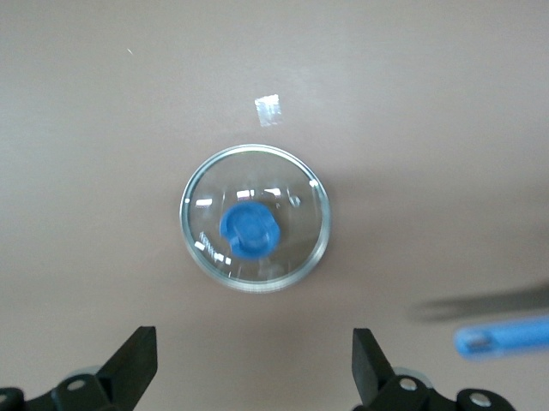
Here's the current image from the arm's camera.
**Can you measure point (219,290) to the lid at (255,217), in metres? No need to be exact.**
0.12 m.

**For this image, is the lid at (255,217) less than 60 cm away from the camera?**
Yep.

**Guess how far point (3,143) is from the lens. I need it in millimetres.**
373 mm.

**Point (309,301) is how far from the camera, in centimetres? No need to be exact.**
40 cm.

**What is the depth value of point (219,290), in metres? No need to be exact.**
0.40 m.

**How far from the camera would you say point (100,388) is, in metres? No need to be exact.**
0.10 m.

